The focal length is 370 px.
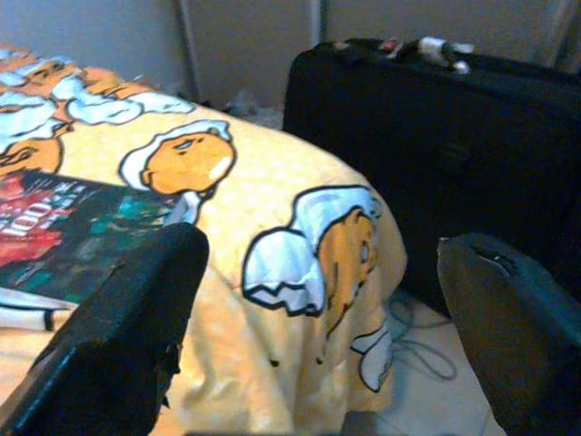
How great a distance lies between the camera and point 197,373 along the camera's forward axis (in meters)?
0.30

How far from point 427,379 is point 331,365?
0.51 meters

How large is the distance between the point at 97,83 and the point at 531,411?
0.86m

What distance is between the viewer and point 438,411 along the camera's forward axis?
818 mm

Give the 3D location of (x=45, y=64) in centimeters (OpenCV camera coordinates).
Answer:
(-57.2, -35.4, 85.0)

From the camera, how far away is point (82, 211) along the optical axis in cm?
37.2

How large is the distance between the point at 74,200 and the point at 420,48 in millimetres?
742

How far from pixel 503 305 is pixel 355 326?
0.48 meters

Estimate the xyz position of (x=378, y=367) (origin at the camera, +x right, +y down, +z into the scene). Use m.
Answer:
(0.145, 0.257, 0.630)

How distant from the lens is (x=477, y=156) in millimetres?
720

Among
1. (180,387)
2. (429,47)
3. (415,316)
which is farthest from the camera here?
(415,316)

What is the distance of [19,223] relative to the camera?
35.7cm

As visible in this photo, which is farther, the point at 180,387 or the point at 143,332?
the point at 180,387

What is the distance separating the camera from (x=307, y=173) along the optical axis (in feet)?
1.58

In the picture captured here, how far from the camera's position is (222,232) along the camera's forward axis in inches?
15.25

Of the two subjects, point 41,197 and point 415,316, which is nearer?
point 41,197

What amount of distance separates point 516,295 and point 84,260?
34.3 cm

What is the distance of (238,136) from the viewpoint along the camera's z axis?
20.94 inches

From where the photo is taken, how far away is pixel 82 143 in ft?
1.68

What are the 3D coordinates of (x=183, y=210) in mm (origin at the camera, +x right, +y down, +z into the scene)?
(-115, -7, 390)

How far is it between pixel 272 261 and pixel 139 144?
0.26m

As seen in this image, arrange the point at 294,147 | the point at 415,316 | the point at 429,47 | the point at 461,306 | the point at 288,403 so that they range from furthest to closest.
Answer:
1. the point at 415,316
2. the point at 429,47
3. the point at 294,147
4. the point at 288,403
5. the point at 461,306

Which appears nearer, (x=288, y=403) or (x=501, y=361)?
(x=501, y=361)
